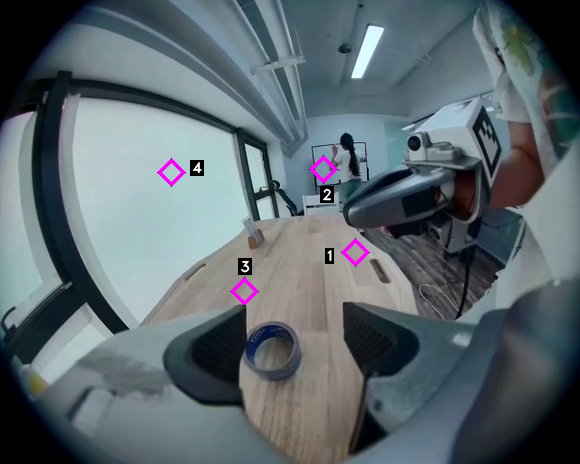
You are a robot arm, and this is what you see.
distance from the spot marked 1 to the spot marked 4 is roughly 111.7 cm
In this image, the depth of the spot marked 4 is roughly 66.8 cm.
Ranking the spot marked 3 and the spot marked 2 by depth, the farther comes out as the spot marked 2.
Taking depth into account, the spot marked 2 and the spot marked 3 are 282.7 cm apart.
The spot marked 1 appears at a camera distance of 45.6 cm.
